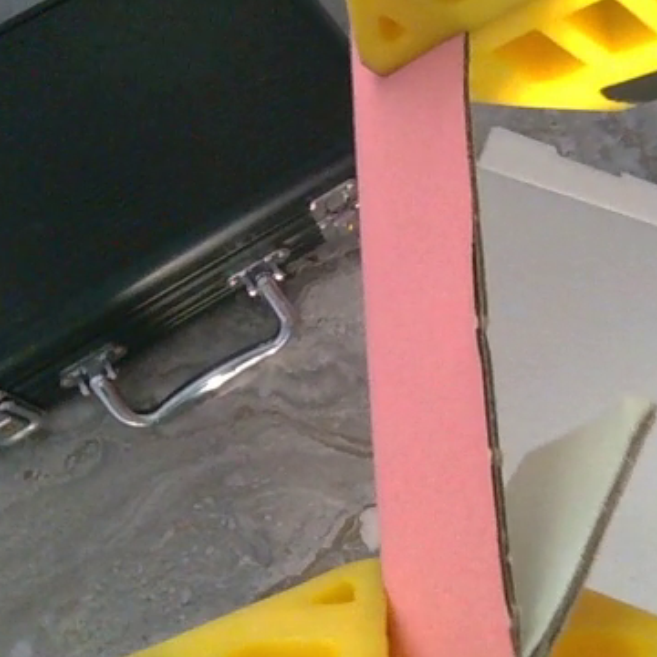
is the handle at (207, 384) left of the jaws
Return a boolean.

True

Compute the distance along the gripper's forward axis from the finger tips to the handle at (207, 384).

Roughly 24.7 centimetres.

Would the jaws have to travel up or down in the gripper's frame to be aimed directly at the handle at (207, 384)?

Down.

